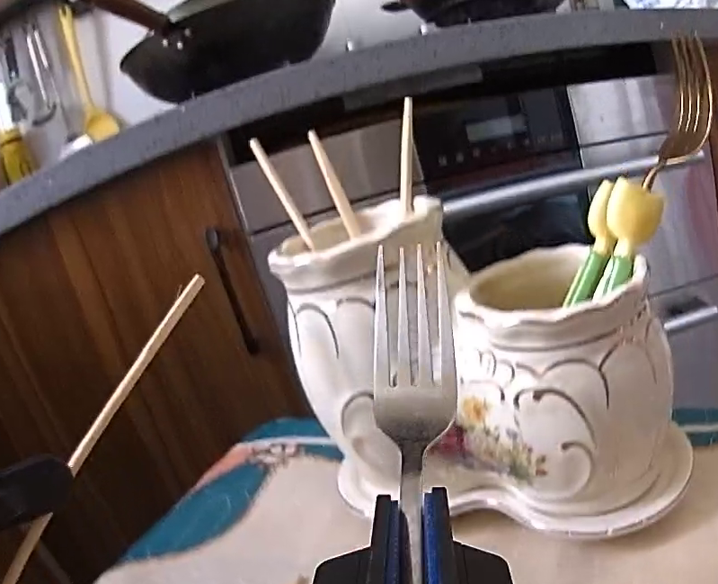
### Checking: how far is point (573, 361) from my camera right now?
18.5 centimetres

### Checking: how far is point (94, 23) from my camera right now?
101.0 centimetres

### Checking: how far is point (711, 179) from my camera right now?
62.1 centimetres

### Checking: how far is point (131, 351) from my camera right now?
61.5 centimetres

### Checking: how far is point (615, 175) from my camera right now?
56.6 centimetres

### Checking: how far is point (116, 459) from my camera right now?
64.5 centimetres

